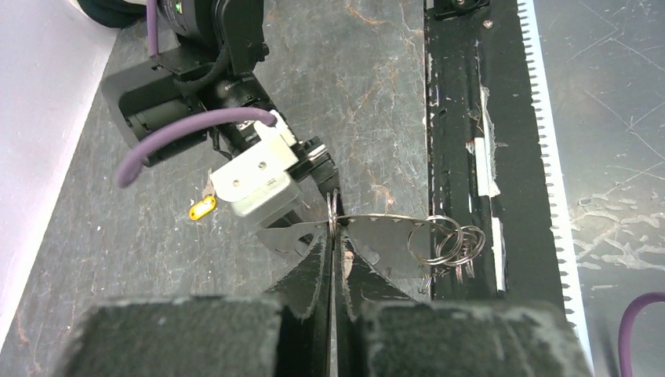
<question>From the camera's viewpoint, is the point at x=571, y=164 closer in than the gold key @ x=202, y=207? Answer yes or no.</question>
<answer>yes</answer>
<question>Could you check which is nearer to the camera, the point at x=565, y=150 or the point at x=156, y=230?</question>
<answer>the point at x=565, y=150</answer>
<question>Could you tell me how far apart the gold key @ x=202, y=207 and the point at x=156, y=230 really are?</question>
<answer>approximately 9.4 cm</answer>
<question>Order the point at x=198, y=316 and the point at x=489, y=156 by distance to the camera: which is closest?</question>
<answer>the point at x=198, y=316</answer>
